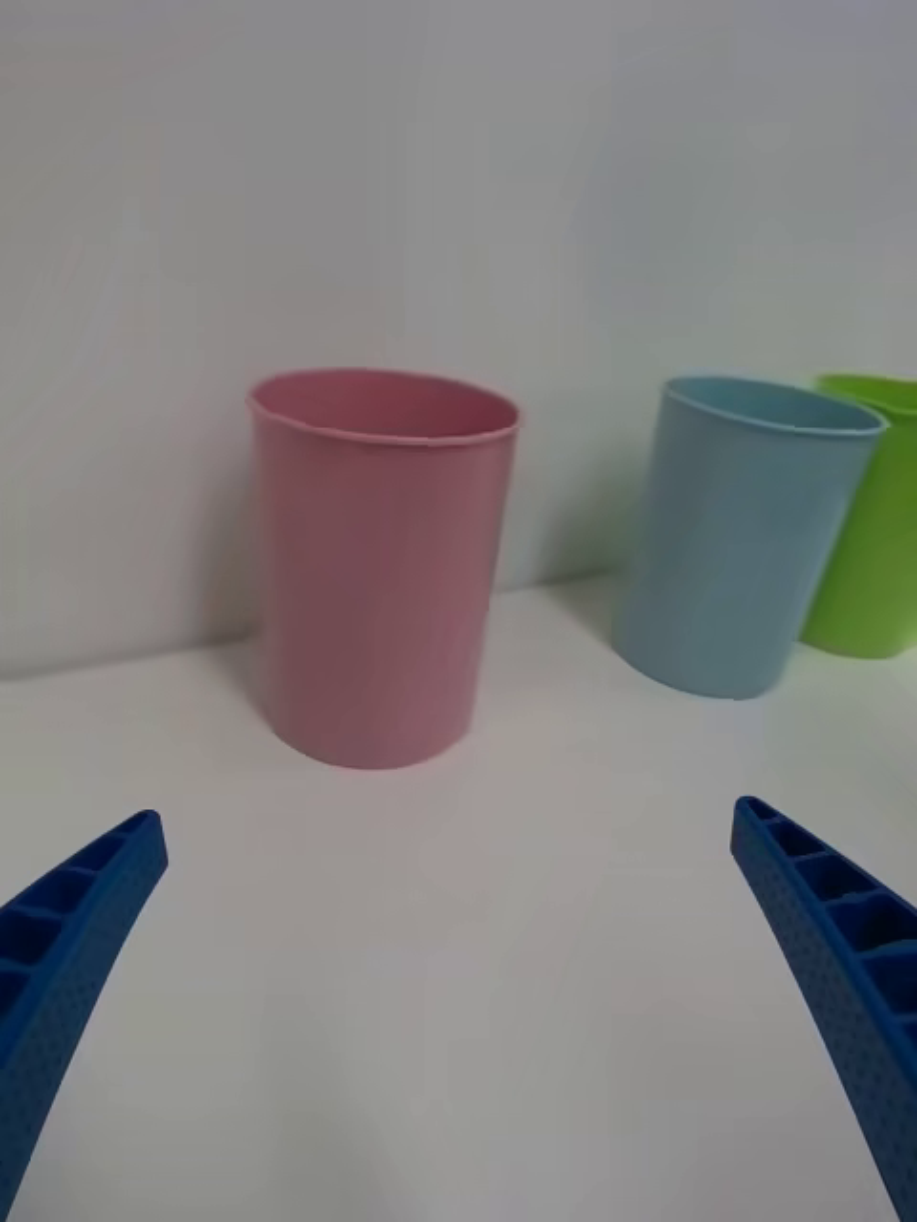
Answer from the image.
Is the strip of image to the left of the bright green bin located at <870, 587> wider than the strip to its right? yes
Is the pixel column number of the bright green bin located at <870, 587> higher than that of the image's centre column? yes
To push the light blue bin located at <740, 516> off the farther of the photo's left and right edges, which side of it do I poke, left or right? right
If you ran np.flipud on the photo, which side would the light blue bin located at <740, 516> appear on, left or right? right
